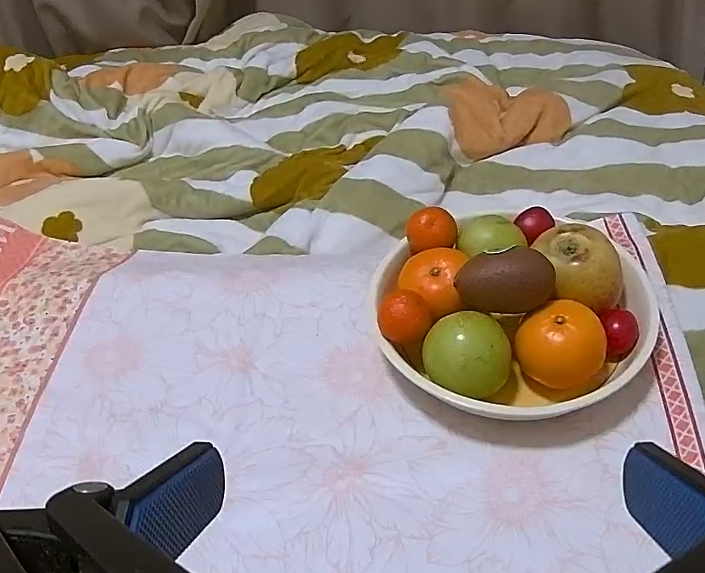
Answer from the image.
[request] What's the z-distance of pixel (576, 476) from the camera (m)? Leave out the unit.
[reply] 0.348
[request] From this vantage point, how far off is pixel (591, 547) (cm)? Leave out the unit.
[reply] 31.4
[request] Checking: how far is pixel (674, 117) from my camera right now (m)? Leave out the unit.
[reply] 0.974
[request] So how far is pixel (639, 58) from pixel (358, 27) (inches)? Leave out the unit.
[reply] 27.3
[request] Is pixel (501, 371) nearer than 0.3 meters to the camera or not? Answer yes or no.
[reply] no
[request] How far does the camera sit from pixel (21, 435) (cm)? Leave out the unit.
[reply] 41.4
